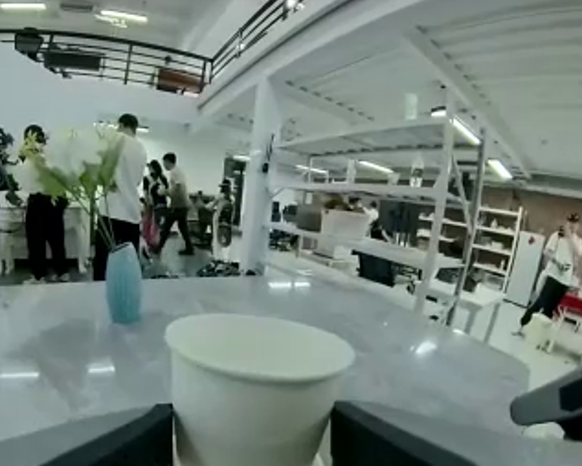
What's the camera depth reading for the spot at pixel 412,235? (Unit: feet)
20.1 feet

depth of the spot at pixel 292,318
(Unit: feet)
1.6 feet

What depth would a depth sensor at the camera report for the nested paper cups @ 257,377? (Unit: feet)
0.2 feet

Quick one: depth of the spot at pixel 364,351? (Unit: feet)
1.3 feet

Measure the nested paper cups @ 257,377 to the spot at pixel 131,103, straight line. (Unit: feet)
17.3 feet

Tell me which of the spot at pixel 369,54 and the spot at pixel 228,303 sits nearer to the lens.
The spot at pixel 228,303

